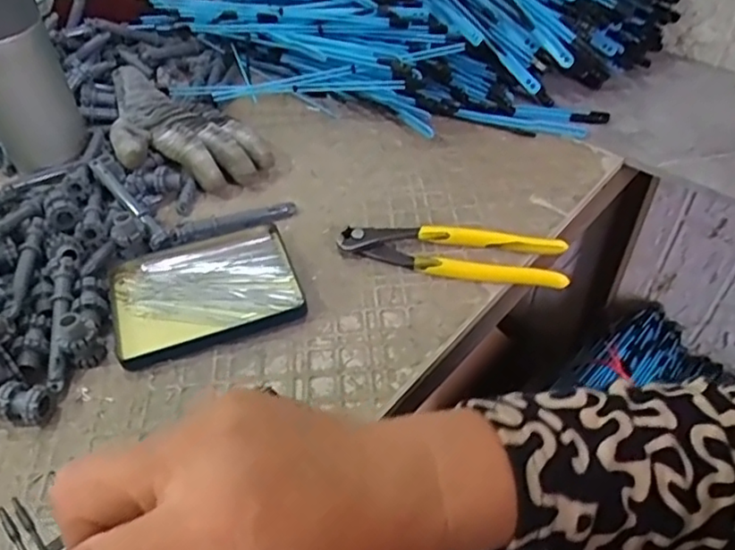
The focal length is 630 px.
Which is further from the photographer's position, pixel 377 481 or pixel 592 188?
pixel 592 188

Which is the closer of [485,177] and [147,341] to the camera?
[147,341]

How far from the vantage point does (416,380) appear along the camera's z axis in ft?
1.333

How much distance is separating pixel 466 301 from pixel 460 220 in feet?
0.286

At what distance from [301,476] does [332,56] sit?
0.494 m

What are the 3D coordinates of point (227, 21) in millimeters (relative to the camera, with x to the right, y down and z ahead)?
(-141, -256, 640)

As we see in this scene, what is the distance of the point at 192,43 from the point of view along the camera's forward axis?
66.8 cm

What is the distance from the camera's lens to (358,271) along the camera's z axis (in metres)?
0.470

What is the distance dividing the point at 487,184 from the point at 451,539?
1.234 feet

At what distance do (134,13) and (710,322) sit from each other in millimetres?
783

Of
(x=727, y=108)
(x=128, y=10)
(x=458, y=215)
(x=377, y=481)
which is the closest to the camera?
(x=377, y=481)

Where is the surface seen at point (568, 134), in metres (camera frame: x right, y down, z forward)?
(0.181, -0.127, 0.570)

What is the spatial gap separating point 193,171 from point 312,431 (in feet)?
1.190

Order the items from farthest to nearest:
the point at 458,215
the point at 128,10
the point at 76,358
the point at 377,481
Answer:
the point at 128,10 → the point at 458,215 → the point at 76,358 → the point at 377,481

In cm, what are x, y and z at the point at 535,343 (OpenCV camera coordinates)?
(24.7, 10.1, 93.4)

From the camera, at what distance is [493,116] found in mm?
577

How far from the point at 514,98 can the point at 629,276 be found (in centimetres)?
37.1

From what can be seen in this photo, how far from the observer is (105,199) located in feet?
1.677

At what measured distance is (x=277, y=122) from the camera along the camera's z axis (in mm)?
615

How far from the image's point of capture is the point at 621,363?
75.3 centimetres

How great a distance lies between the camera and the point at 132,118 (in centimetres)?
57.5

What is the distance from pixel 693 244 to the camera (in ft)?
2.530

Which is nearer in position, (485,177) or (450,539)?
(450,539)
